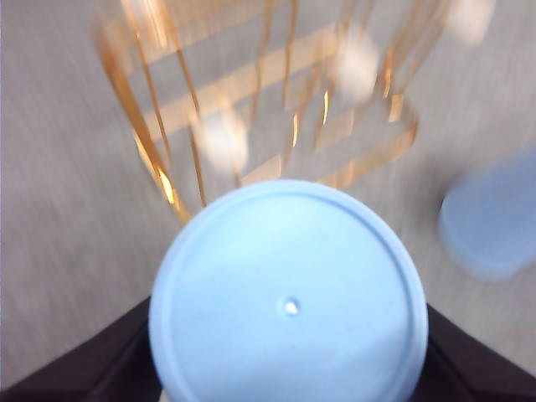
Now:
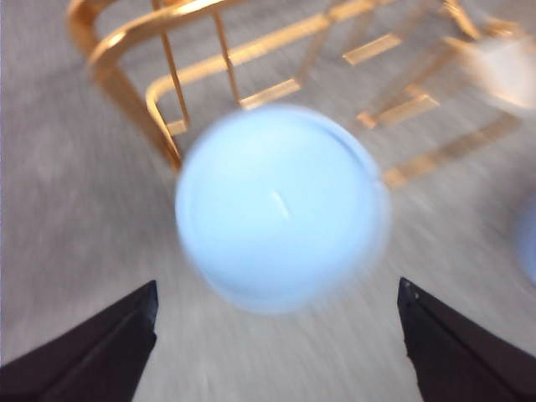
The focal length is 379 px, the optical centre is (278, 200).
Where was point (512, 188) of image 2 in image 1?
[422, 182]
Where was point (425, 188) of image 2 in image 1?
[356, 189]
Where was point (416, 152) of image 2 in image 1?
[345, 164]
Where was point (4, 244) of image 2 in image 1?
[27, 269]
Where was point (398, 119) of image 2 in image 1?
[327, 143]
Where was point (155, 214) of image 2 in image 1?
[148, 233]
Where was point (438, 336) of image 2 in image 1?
on the gripper
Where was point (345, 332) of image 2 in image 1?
hidden
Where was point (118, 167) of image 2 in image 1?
[117, 201]
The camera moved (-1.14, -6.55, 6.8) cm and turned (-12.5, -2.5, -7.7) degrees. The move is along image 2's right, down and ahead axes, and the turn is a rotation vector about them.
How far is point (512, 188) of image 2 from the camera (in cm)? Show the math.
In image 1: (422, 182)
Lens distortion: small
With the camera's turn undone = (422, 182) rotated by (12.5, 2.5, 7.7) degrees = (453, 118)
Shift in y = 118 - 188 = -70 px
Pixels from centre = 118 - 200 = -82 px
Depth = (focal length * move down - pixels from centre * move ahead) / shift = (379 * (-6.55) - (-82) * 6.8) / (-70) = (-2482.45 - (-557.6)) / (-70) = -1924.85 / (-70) = 27.5 cm
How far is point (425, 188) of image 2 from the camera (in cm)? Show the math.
In image 1: (356, 189)
Lens distortion: small
With the camera's turn undone = (356, 189) rotated by (12.5, 2.5, 7.7) degrees = (382, 116)
Shift in y = 116 - 188 = -72 px
Pixels from centre = 116 - 200 = -84 px
Depth = (focal length * move down - pixels from centre * move ahead) / shift = (379 * (-6.55) - (-84) * 6.8) / (-72) = (-2482.45 - (-571.2)) / (-72) = -1911.25 / (-72) = 26.5 cm
